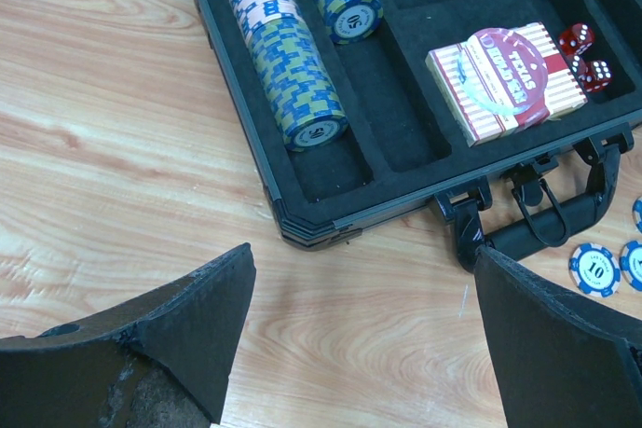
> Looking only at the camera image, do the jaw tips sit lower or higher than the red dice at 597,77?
Lower
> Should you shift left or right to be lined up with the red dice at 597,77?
Right
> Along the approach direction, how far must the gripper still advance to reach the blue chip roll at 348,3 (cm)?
17.1 centimeters
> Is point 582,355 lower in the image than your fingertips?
Yes
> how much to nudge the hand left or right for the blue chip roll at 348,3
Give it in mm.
11 millimeters to the left
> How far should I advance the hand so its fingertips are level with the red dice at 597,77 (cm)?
17.4 centimeters
